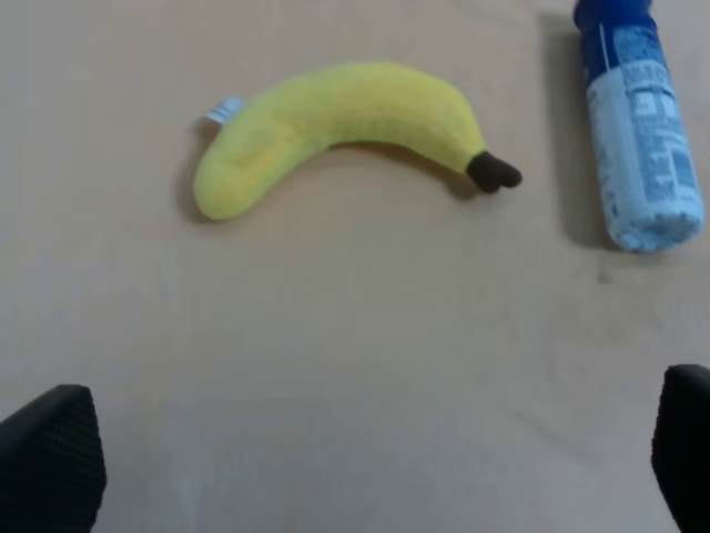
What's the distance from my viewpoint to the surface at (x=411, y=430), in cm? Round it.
I'd say 34 cm.
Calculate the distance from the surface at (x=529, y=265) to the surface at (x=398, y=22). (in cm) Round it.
~20 cm
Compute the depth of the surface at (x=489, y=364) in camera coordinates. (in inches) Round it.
Around 14 in.
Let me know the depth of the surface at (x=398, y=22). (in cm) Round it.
46 cm.
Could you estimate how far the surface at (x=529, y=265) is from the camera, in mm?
It's 386 mm away.
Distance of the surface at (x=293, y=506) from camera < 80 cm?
Yep.
